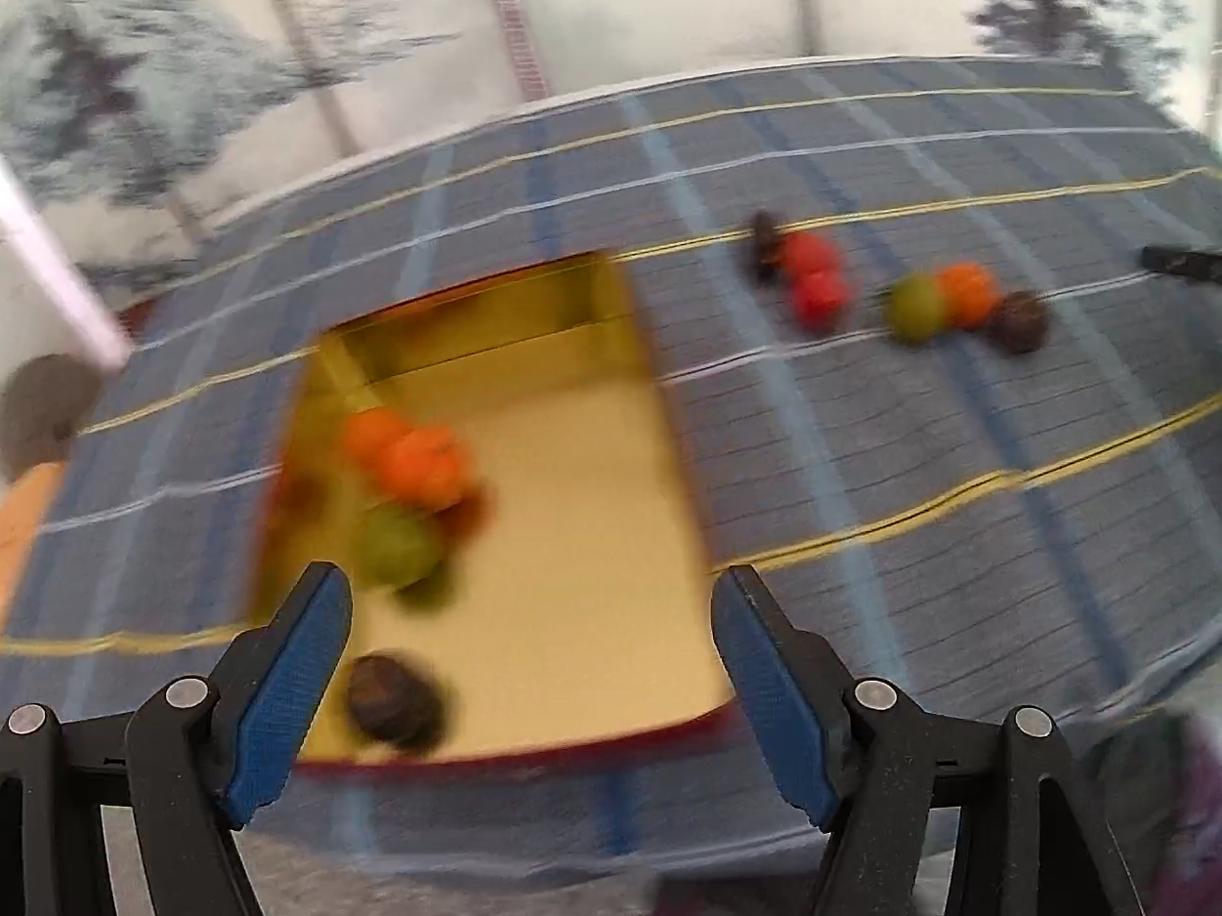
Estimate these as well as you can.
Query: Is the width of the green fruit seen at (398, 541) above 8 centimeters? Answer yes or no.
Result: No.
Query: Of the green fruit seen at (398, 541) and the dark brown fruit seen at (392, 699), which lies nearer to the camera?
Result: The dark brown fruit.
